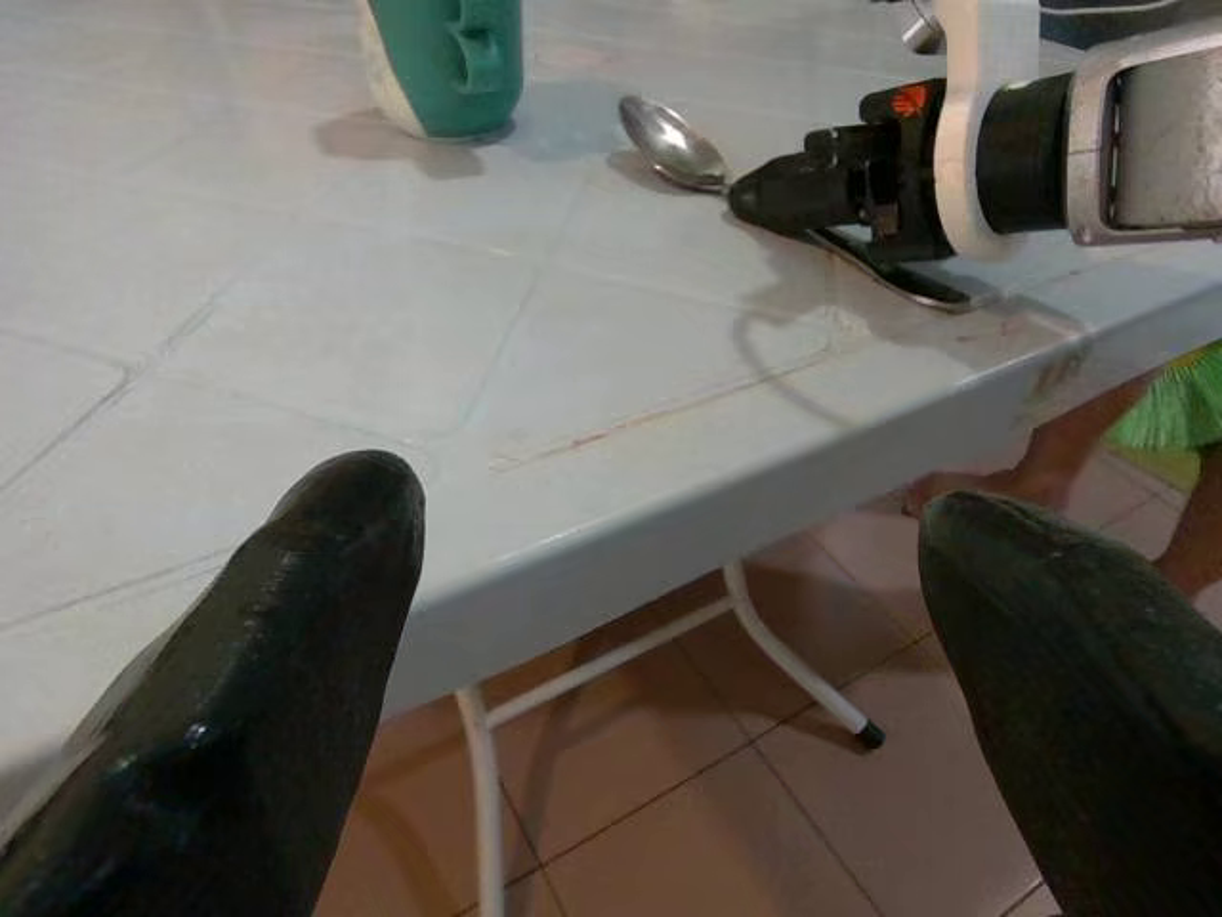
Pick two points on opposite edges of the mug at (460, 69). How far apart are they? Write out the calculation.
Physical size ≈ 7.4 cm
Edge pixels: (367, 69), (524, 69)
Apparent size = 524 − 367 = 157 px
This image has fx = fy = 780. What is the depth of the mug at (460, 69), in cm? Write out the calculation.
Depth = focal length × physical size / apparent size = 780 × 7.4 / 157 = 36.8 cm
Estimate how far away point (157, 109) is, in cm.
42.5
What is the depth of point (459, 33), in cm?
32.8
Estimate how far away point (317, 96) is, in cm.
43.9
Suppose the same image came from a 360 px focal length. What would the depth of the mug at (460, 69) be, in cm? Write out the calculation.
Depth = focal length × physical size / apparent size = 360 × 7.4 / 157 = 17.0 cm
